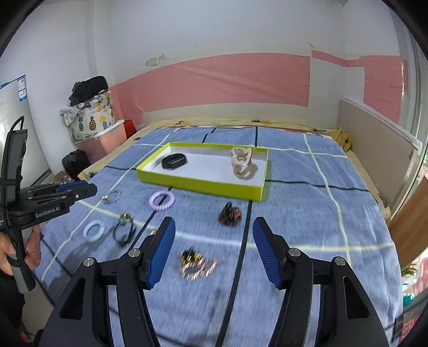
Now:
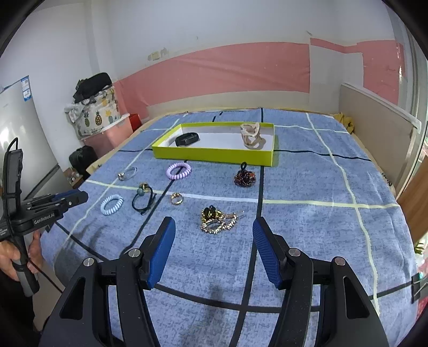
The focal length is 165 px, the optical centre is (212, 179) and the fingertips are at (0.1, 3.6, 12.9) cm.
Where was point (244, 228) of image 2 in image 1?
[224, 276]
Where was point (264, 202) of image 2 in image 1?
[247, 247]
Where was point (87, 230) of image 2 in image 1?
[71, 255]
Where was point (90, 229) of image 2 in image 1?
[74, 254]
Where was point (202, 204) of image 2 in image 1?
[183, 243]
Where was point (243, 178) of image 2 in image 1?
[227, 217]
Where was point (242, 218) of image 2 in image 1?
[222, 264]
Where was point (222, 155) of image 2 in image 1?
[208, 186]
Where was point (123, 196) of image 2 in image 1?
[106, 223]
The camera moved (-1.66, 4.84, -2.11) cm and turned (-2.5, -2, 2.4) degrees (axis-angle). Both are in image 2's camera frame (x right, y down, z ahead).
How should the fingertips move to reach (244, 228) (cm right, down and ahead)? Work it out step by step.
Same point in image 1: (224, 276)
Lens distortion: too large to triangulate
Estimated depth ≈ 20.6 cm
Right of the camera ≈ 4.2 cm
Down from the camera ≈ 6.4 cm
From the fingertips = (right, down, depth) - fingertips = (4.2, 6.4, 20.6) - (0.1, 3.6, 12.9) = (4.1, 2.8, 7.7) cm
If I closed now, would that point be between the fingertips? no
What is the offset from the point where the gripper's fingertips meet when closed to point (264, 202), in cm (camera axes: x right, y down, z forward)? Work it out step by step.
Same point in image 1: (247, 247)
Lens distortion: too large to triangulate
Estimated depth ≈ 23.5 cm
Right of the camera ≈ 7.6 cm
Down from the camera ≈ 3.5 cm
From the fingertips = (right, down, depth) - fingertips = (7.6, 3.5, 23.5) - (0.1, 3.6, 12.9) = (7.5, -0.1, 10.6) cm
If I closed now, would that point be between the fingertips? no
